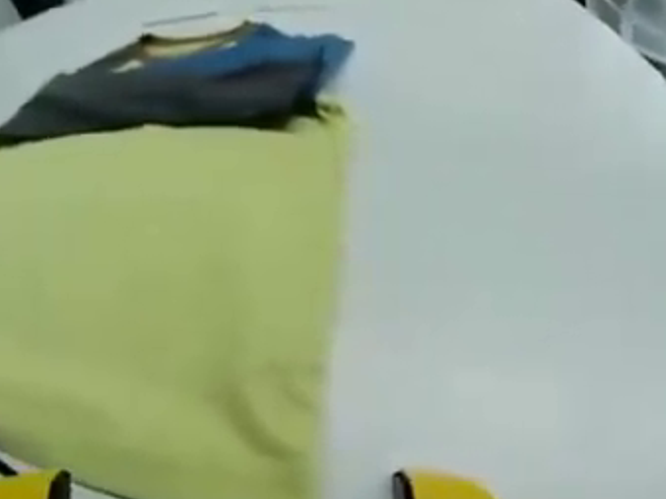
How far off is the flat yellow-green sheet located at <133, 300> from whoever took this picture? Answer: About 16.7 centimeters.
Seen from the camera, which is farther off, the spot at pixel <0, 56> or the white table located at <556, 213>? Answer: The spot at pixel <0, 56>.
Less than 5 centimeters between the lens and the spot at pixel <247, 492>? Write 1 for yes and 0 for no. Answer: 0
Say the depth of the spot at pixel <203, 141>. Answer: About 25.5 centimeters.
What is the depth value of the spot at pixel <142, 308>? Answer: About 16.4 centimeters.
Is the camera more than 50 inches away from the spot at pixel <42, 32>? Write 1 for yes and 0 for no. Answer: 0
